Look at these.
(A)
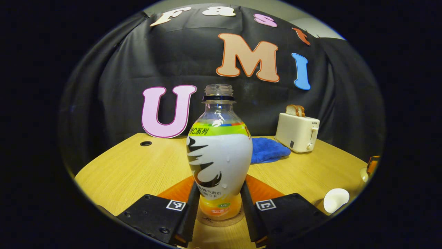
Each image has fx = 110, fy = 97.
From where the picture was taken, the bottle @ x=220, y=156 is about eight centimetres away.
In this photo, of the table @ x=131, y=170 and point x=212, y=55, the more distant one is point x=212, y=55.
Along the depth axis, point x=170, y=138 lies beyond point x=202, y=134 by thirty-nine centimetres.
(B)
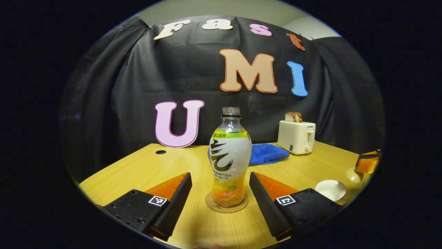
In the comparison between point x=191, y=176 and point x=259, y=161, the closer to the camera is point x=191, y=176.
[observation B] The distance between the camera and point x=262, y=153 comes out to thirty-nine centimetres.
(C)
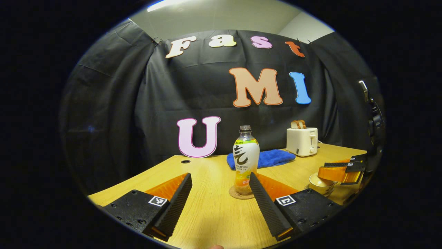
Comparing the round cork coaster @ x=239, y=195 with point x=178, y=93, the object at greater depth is point x=178, y=93.
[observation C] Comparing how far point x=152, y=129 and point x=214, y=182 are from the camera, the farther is point x=152, y=129.
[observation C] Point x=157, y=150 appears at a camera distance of sixty-seven centimetres.
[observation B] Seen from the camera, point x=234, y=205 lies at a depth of fifteen centimetres.
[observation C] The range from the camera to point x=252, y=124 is sixty-seven centimetres.
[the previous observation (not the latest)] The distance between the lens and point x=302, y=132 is thirty-six centimetres.
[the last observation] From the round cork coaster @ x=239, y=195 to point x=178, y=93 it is seventy-two centimetres.
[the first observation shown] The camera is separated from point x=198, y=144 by eight centimetres.
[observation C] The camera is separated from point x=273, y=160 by forty-one centimetres.
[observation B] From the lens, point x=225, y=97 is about fifty-six centimetres away.
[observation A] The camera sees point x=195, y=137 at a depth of eight centimetres.
